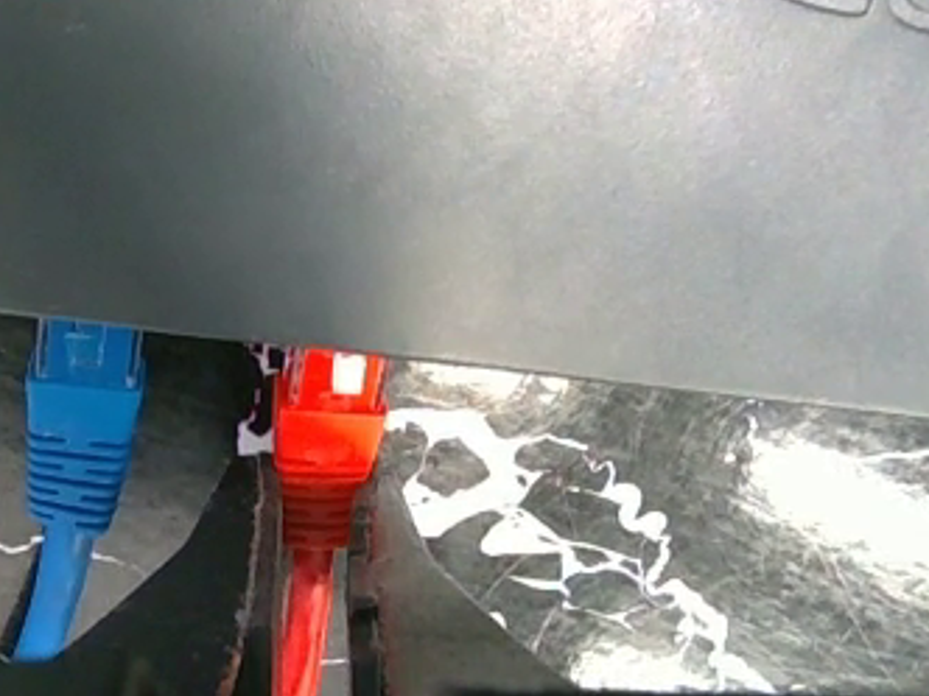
[request] Distance from the end of the fingers to the red plug seen at (328, 392), please. Report lengths in centimeters. Leave out the unit.
[reply] 2.1
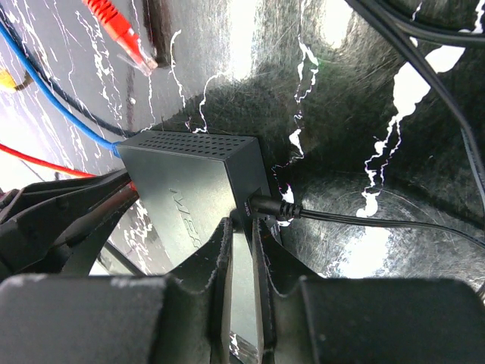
[request] Distance from the end of the fingers to the red plug, please. Report lengths in centimeters. Leave out the unit.
[reply] 11.3
